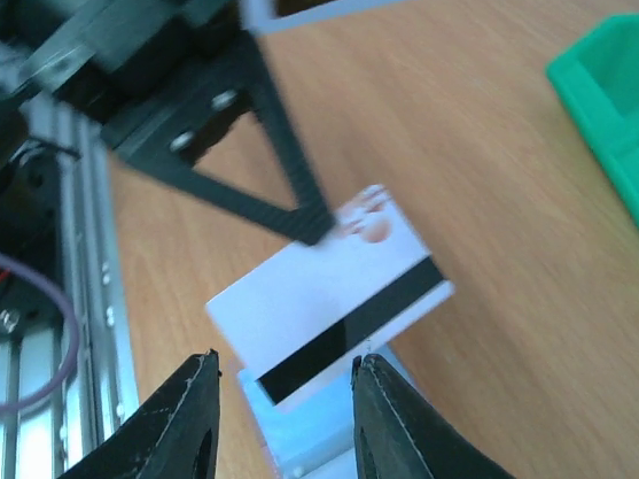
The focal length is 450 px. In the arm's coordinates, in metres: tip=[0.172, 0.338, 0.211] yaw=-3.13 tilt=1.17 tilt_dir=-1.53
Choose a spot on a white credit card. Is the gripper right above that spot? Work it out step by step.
White credit card: at (317, 307)
Going straight down, the gripper lands: below the picture
Offset right in the picture ~ 0.008 m
Offset up in the picture ~ 0.053 m
Picture right, in the arm's axes = (cos(yaw), sin(yaw)) = (cos(-3.13), sin(-3.13)) = (-1.000, -0.012)
Picture up, in the arm's axes = (-sin(yaw), cos(yaw)) = (0.012, -1.000)
Move = offset right * picture right + offset up * picture up = 0.008 * (-1.000, -0.012) + 0.053 * (0.012, -1.000) = (-0.007, -0.053) m
Target = tip + move = (0.172, 0.338) + (-0.007, -0.053) = (0.165, 0.285) m
Length of the move = sqrt((-0.007)**2 + (-0.053)**2) = 0.053 m
Lined up (within 0.02 m)? 0.053 >= 0.02, so no
